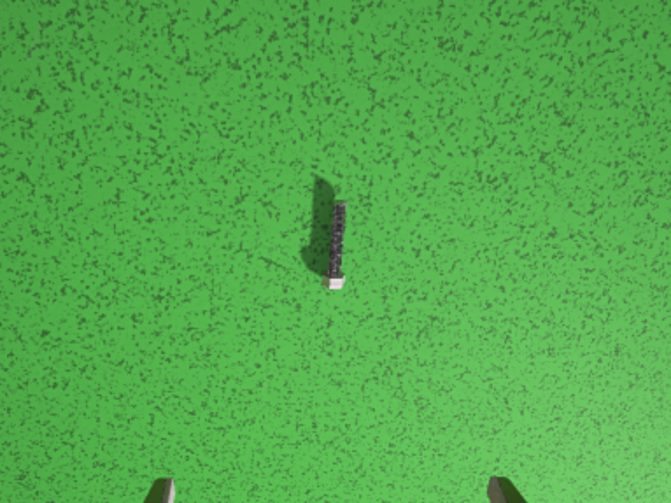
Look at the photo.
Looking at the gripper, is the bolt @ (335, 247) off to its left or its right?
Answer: Aligning the TCP with the bolt @ (335, 247) requires a shift to the right.
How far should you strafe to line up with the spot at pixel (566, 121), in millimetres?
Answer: The lateral offset of the spot at pixel (566, 121) from the gripper fingertips is 92 mm to the right.
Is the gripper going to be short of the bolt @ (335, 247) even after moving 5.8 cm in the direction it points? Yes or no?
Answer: Yes.
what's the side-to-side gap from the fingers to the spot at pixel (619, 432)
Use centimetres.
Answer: The left/right displacement of the spot at pixel (619, 432) relative to the tool tip is 15.8 cm to the right.
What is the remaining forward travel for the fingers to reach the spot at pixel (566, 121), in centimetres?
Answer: Ignoring sideways offset, the spot at pixel (566, 121) is ahead of the fingertips along the approach axis by 13.7 cm.
